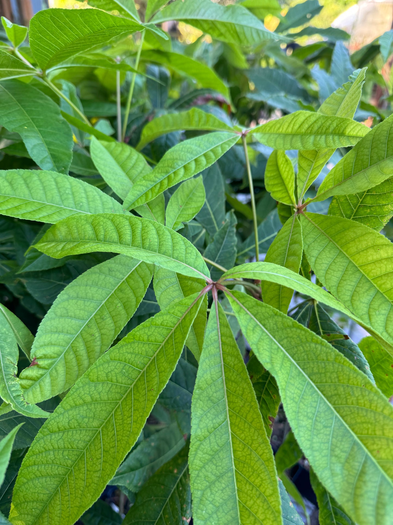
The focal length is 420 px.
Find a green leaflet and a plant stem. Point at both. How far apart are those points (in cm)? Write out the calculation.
Green leaflet: at (124, 241), depth ≈ 25.5 cm
Plant stem: at (252, 198), depth ≈ 37.1 cm
Offset in the image plane ≈ 10.4 cm
Depth offset = 37.1 - 25.5 = 11.6 cm
Total distance = √(offset in the image plane² + depth offset²) = √(10.4² + 11.6²) = 15.6 cm
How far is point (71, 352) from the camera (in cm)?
25.9
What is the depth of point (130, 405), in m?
0.237
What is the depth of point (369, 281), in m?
0.252
